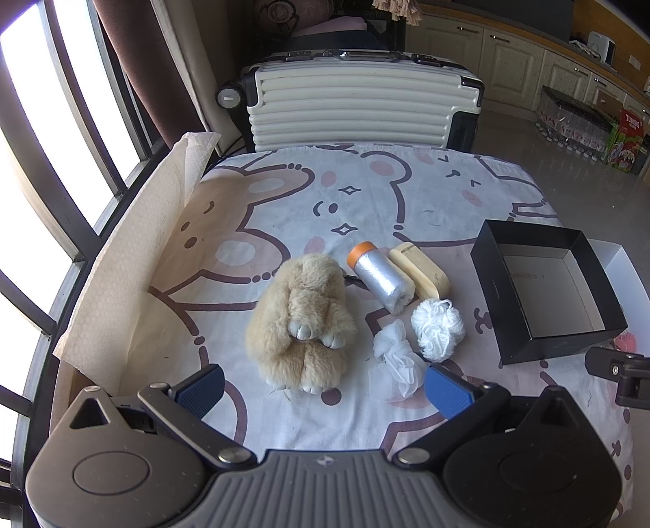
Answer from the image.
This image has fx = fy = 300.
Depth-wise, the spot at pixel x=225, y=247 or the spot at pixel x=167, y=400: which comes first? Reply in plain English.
It's the spot at pixel x=167, y=400.

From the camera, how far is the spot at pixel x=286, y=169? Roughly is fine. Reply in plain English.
Depth: 56 cm.

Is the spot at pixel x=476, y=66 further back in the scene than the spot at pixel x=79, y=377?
yes

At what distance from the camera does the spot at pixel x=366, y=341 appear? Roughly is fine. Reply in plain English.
It's about 35 cm away.

